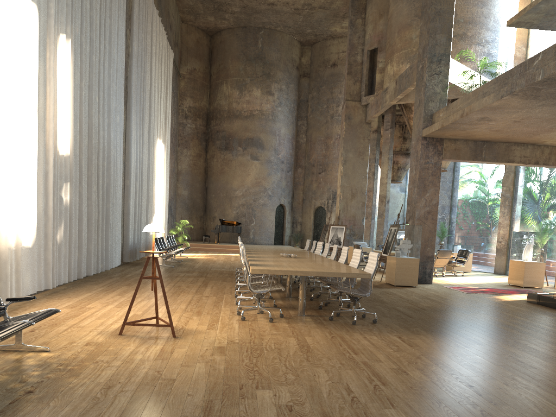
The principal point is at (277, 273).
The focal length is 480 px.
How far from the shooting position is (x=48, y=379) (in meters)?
3.85

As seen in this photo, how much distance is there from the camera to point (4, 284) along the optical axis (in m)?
6.47

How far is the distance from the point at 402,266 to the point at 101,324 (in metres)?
7.92

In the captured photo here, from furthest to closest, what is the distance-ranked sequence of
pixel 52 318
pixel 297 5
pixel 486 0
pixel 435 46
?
pixel 297 5 > pixel 486 0 > pixel 435 46 > pixel 52 318

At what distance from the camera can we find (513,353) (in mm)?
5519

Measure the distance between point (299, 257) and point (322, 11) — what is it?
708 inches

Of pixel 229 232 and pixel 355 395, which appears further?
pixel 229 232

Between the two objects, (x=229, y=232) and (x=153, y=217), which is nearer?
(x=153, y=217)

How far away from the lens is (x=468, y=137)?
12.2 metres

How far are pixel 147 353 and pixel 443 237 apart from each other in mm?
16869

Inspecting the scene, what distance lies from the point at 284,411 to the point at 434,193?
10.5 meters

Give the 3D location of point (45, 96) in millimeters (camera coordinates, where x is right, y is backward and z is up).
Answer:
(-3692, -7572, 2794)

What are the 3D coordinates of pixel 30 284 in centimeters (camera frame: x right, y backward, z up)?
(-381, -733, -17)

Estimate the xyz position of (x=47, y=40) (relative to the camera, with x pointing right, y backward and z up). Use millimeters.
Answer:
(-3706, -7672, 3740)

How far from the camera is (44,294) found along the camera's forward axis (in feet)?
26.4

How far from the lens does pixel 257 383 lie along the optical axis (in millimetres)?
4008

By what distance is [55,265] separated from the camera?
26.9 feet

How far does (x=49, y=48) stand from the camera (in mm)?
7692

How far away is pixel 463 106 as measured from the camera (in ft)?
35.0

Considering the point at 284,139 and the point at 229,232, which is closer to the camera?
the point at 229,232

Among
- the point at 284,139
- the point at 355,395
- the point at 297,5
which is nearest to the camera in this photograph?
the point at 355,395

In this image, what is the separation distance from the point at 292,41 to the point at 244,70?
3.23 meters

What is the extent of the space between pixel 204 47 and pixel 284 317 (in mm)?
23006
